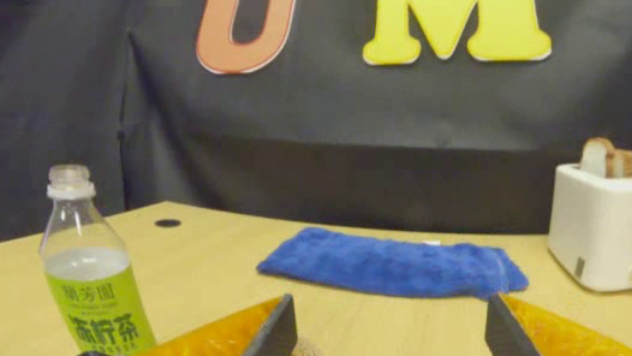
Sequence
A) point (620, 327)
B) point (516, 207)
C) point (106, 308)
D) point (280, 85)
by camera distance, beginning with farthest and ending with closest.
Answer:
point (280, 85) → point (516, 207) → point (620, 327) → point (106, 308)

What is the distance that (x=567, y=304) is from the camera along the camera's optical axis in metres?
0.380

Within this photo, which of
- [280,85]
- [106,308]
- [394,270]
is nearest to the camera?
[106,308]

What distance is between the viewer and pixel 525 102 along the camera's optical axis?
1.958 ft

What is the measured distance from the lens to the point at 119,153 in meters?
1.104

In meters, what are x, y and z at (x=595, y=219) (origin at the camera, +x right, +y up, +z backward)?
(0.331, -0.062, -0.388)

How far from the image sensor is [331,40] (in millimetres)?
772

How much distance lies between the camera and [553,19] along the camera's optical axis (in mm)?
545

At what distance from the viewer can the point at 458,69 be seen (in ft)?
2.140

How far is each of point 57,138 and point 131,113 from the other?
0.837 feet

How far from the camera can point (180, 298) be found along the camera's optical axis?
0.470 metres

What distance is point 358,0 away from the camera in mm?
734

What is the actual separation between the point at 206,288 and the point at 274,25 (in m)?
0.644

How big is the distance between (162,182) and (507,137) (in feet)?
2.963

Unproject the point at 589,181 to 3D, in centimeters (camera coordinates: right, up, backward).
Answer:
(33.9, -0.8, -41.1)

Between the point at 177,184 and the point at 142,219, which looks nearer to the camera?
the point at 142,219

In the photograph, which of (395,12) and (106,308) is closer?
(106,308)

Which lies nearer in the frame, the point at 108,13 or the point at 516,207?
the point at 516,207

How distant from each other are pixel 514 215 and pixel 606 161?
0.844ft

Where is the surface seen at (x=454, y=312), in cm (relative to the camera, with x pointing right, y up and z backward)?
(15.4, -17.8, -41.4)

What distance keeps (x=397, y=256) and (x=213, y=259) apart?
0.974 feet

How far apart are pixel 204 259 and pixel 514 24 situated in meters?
0.698

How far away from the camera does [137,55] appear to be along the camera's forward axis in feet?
3.408
